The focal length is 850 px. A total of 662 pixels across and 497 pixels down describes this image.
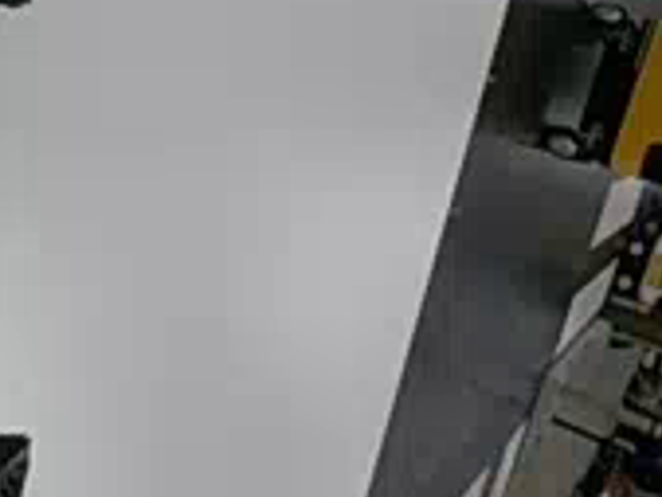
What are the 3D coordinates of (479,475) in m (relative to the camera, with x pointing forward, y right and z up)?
(5.471, 0.961, -1.459)

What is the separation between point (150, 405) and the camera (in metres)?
0.316

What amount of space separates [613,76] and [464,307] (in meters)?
1.325

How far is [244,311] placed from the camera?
0.351 m

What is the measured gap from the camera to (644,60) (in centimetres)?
376.6

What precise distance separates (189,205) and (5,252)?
76 mm

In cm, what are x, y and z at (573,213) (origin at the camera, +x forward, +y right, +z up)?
(530.2, 153.7, 22.5)

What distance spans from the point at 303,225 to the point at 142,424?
0.108m

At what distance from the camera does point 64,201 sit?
9.43 inches

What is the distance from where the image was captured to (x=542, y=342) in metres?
5.923

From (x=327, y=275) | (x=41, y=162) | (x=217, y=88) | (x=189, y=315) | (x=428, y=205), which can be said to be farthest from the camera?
(x=428, y=205)

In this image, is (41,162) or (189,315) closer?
(41,162)

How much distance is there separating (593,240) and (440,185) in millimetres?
6198

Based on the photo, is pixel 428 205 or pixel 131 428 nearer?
pixel 131 428

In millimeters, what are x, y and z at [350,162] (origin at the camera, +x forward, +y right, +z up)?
(386, 9, 39)

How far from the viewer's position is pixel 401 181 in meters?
0.448

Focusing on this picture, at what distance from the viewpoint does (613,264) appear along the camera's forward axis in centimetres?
759.1

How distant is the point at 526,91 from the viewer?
3524 millimetres

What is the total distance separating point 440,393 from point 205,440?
12.137ft

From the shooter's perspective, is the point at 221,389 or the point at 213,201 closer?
the point at 213,201

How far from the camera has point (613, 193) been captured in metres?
6.386

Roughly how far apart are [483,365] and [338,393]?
163.70 inches

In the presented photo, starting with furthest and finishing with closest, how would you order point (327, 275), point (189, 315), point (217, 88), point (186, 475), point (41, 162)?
1. point (327, 275)
2. point (186, 475)
3. point (189, 315)
4. point (217, 88)
5. point (41, 162)
